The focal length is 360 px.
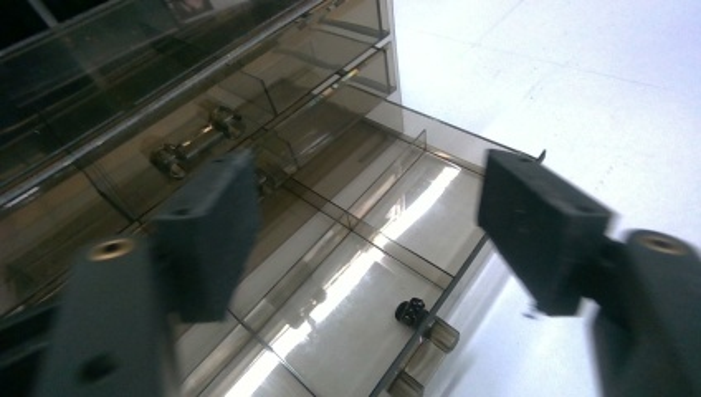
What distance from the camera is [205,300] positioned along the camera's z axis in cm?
8.5

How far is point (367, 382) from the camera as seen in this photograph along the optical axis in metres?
0.216

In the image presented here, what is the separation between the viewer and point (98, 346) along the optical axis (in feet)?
0.182

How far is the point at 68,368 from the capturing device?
5.2cm

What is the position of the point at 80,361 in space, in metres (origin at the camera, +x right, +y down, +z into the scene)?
(-0.040, 0.024, 0.053)

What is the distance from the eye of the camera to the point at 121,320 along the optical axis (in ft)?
0.198

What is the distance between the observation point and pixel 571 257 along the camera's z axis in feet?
0.264

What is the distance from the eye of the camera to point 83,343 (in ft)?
0.184

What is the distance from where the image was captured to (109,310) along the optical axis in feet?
0.204

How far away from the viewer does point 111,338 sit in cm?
5.7
